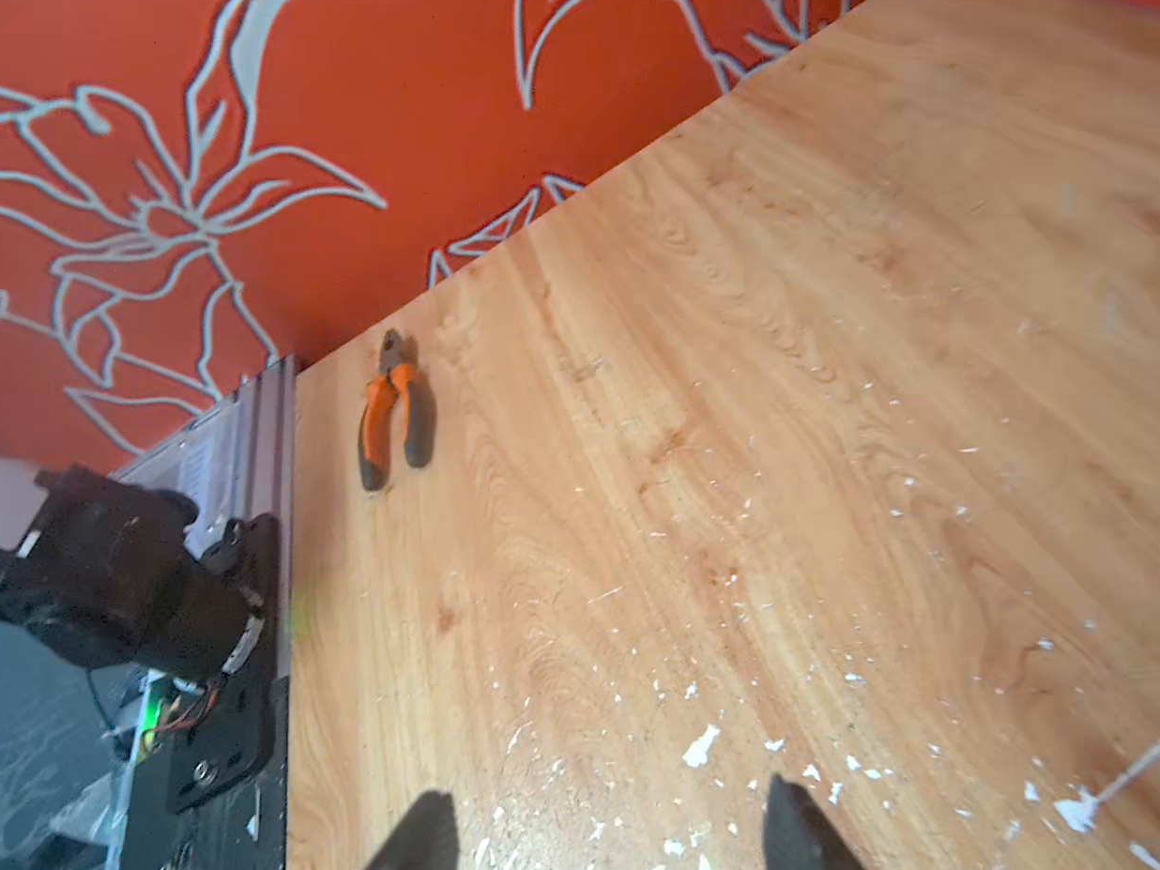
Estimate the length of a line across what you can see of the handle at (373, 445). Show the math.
True size ≈ 9.1 cm
Edges: (369, 491), (381, 376)
Size in the image = √((381 − 369)² + (491 − 376)²) = 116 px
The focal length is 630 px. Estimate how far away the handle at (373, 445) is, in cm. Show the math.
Distance = focal length × true size / size in the image = 630 × 9.1 / 116 = 49.4 cm
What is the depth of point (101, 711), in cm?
43.8
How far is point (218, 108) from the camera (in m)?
0.496
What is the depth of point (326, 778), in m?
0.360
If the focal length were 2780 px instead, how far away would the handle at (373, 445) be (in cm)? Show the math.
Distance = focal length × true size / size in the image = 2780 × 9.1 / 116 = 218.1 cm
